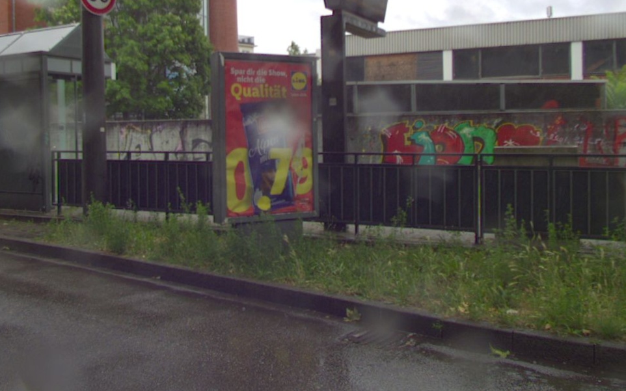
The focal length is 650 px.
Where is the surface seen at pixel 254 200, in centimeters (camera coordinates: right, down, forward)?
(-66, 5, 729)

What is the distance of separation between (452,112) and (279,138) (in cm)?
1072

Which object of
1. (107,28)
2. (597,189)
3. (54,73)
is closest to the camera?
(597,189)

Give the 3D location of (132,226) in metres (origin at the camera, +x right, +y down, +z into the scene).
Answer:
(-2.17, 0.36, 7.68)

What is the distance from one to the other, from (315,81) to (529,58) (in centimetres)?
1692

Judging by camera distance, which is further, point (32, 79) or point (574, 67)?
point (574, 67)

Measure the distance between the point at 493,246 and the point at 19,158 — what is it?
24.5 feet

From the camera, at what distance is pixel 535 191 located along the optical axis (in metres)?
7.20

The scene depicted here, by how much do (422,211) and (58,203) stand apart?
5.71 metres

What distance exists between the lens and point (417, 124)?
17281 millimetres

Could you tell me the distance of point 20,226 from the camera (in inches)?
381

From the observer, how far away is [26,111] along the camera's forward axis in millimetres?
10147

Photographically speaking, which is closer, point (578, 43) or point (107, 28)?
point (578, 43)

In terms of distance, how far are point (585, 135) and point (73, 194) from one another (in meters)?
12.4

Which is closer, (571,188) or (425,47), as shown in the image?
(571,188)

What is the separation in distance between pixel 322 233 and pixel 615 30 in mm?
17898

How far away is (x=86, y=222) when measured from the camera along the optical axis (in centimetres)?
835

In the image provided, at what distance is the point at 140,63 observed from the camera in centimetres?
3003

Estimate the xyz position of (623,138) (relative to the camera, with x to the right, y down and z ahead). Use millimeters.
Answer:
(7362, -1384, 16477)

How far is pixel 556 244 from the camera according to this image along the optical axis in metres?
6.13

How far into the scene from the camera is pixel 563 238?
6187mm

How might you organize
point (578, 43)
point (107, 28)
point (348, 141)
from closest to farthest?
1. point (348, 141)
2. point (578, 43)
3. point (107, 28)

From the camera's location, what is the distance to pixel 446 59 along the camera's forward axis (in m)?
23.4
